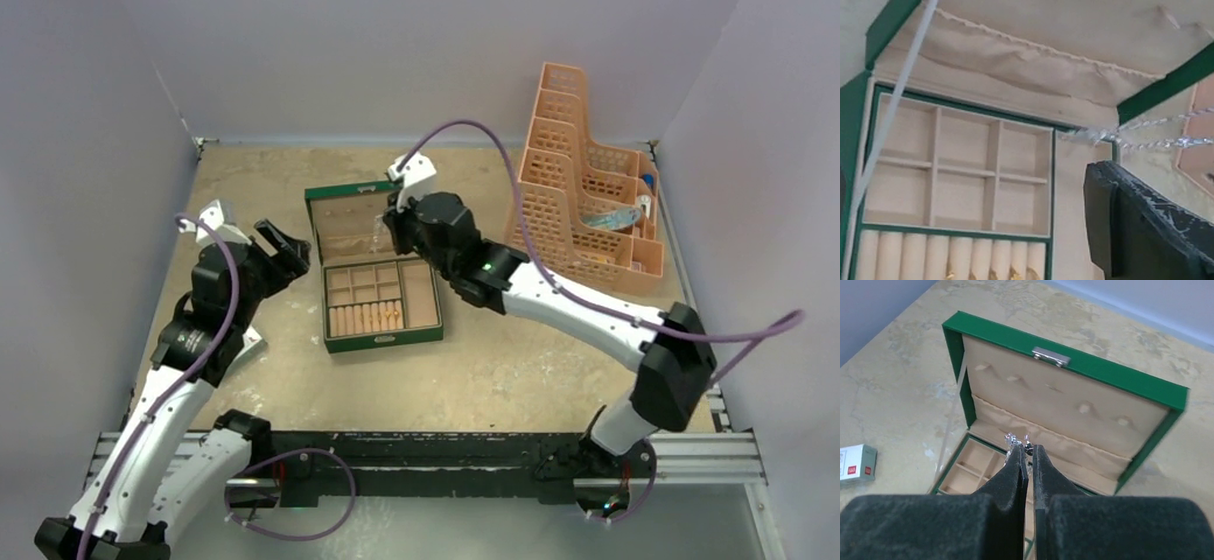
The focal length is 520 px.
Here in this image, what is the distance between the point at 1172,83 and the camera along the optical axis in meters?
0.41

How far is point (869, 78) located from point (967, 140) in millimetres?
88

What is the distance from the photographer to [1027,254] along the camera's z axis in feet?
1.25

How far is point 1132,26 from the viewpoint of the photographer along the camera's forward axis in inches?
13.69

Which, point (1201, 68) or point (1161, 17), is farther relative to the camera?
point (1201, 68)

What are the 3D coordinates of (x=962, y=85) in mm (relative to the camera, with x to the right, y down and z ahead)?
(-46, -39, 362)

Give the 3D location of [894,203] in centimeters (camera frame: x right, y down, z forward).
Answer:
(-8.7, 4.1, 33.9)

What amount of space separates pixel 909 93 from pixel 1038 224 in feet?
0.46

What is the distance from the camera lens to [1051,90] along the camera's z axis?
40.1 cm

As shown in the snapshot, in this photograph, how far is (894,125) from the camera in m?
0.34

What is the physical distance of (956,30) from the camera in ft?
1.05

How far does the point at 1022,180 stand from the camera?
0.39 m

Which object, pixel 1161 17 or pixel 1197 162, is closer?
pixel 1161 17

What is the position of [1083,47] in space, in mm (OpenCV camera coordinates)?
(40, -66, 362)

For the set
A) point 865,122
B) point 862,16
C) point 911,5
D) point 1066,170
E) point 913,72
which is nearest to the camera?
point 911,5

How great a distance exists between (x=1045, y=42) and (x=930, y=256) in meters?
0.16

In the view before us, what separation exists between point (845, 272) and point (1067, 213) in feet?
0.62

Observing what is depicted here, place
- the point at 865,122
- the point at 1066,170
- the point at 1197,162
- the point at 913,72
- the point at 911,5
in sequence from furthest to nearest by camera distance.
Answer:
the point at 1197,162, the point at 1066,170, the point at 913,72, the point at 865,122, the point at 911,5

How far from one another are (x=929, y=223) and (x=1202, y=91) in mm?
398

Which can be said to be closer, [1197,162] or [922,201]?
[922,201]

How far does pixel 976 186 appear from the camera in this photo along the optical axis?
1.234 feet

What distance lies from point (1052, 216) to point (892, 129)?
13.6 cm

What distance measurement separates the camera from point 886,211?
1.098 ft
